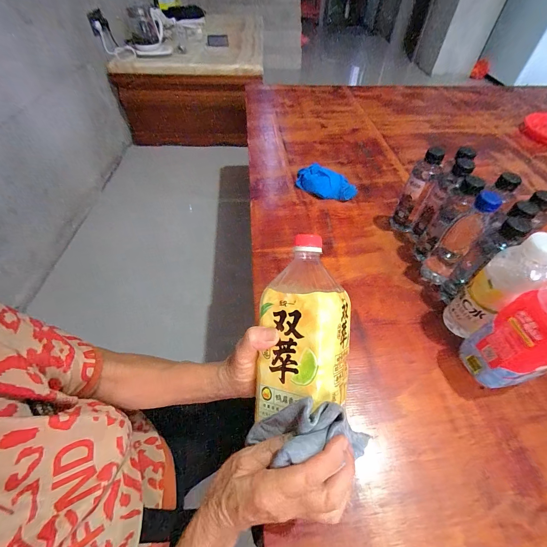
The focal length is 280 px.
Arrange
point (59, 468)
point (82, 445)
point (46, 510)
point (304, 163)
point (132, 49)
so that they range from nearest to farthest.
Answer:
point (46, 510), point (59, 468), point (82, 445), point (304, 163), point (132, 49)

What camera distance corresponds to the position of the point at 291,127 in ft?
3.409

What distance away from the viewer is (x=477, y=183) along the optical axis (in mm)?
455

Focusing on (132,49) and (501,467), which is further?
(132,49)

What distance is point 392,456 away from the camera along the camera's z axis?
1.191 feet

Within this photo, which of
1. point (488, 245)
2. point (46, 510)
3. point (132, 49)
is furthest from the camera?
point (132, 49)

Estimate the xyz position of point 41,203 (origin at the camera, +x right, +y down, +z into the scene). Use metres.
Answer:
(-1.014, -0.307, 1.220)

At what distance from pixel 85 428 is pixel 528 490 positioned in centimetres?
50.8

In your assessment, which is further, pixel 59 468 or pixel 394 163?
pixel 394 163

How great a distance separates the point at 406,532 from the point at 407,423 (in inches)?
4.56

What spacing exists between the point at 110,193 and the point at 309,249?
1816 mm

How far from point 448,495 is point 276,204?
1.988ft

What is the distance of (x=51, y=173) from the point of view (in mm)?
1276

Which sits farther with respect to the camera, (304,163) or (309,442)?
(304,163)

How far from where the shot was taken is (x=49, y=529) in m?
0.201

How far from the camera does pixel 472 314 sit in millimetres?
425

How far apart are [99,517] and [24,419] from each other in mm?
135

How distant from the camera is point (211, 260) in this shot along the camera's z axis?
1.326 meters

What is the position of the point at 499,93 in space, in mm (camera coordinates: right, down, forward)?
(1028, -817, 1268)

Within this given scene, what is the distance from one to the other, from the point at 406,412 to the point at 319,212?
17.67 inches

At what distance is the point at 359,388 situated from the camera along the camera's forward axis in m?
0.412

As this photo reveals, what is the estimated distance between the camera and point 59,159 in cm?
133.9

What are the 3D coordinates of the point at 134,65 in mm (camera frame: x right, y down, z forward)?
(-785, -1179, 1579)
